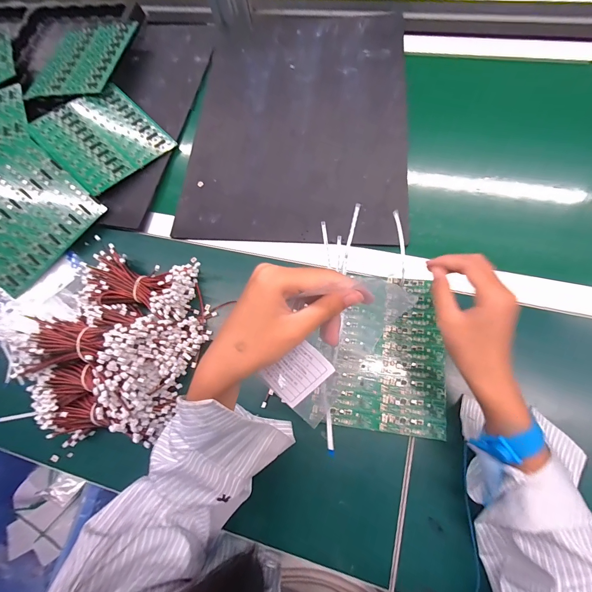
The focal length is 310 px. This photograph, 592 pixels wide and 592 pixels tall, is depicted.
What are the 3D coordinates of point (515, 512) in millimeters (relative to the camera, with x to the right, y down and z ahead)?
(190, 187, 265)

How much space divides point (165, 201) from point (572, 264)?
65.2 cm

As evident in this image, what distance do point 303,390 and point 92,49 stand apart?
75.2cm

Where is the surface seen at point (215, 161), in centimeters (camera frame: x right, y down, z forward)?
(-13.7, -22.8, 52.0)

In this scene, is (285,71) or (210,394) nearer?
(210,394)

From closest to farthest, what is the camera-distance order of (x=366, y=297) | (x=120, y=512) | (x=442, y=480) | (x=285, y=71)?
(x=366, y=297) < (x=120, y=512) < (x=442, y=480) < (x=285, y=71)

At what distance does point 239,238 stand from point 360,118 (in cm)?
29.3

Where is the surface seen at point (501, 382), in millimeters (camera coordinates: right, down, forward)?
(179, 75, 267)

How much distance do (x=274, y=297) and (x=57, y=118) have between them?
60.3 cm

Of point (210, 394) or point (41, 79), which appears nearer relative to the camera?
point (210, 394)

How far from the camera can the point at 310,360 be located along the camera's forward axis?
251mm

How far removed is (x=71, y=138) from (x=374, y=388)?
63.5cm

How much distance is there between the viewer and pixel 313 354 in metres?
0.250

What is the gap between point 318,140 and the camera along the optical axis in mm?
510

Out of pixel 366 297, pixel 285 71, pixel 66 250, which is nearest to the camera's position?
pixel 366 297

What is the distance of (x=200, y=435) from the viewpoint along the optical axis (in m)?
0.255

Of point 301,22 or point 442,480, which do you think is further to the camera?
point 301,22

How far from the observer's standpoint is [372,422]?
371mm

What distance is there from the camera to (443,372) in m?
0.379

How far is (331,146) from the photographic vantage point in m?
0.505

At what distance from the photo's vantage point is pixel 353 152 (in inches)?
19.60

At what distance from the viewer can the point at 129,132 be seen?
54.1cm

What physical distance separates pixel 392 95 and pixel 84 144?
534mm
